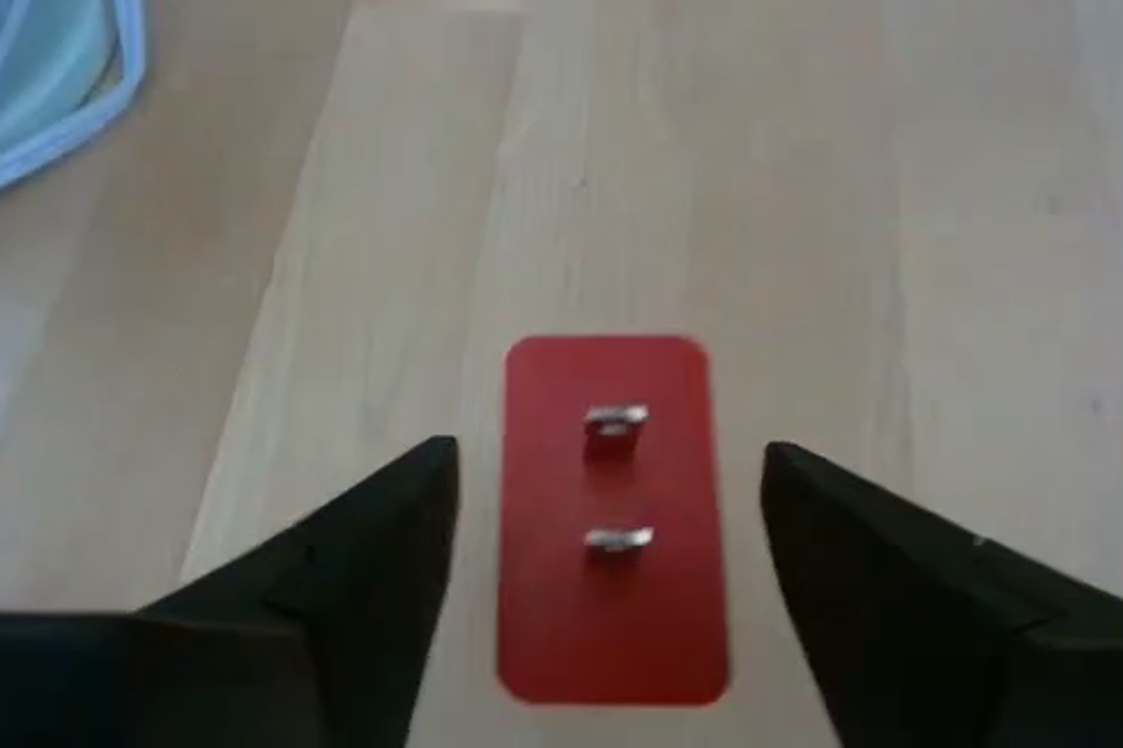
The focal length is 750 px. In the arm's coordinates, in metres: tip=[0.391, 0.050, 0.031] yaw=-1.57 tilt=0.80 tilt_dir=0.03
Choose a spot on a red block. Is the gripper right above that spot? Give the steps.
Red block: at (615, 523)
Going straight down, the gripper lands at: (607, 471)
Offset right in the image ≈ 0.000 m
Offset up in the image ≈ -0.012 m
Image right, in the arm's axes = (cos(yaw), sin(yaw)) = (cos(-1.57), sin(-1.57)) = (0.001, -1.000)
Image up, in the arm's axes = (-sin(yaw), cos(yaw)) = (1.000, 0.001)
Move = offset right × image right + offset up × image up = 0.000 × (0.001, -1.000) + (-0.012) × (1.000, 0.001) = (-0.012, 0.000) m
Goal = tip + move = (0.391, 0.050) + (-0.012, 0.000) = (0.379, 0.050) m
Distance to move = √((-0.012)² + 0.000²) = 0.012 m
Lined up (within 0.02 m)? 0.012 < 0.02, so yes
